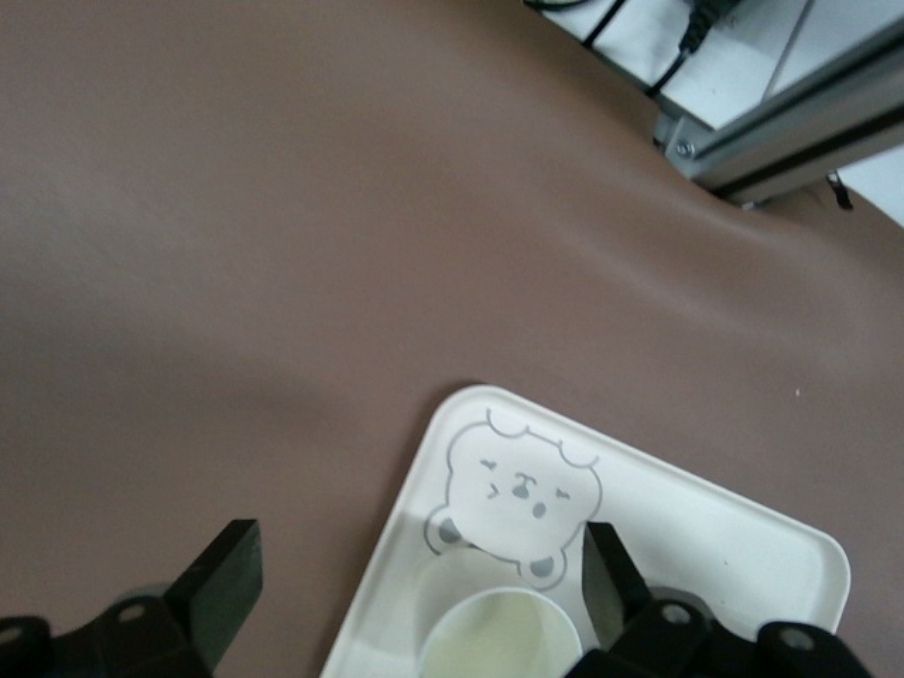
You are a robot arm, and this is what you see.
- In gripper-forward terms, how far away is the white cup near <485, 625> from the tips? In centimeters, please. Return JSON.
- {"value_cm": 14.3}
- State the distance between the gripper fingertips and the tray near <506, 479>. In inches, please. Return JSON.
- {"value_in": 6.6}
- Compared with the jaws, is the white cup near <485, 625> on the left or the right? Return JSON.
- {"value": "right"}
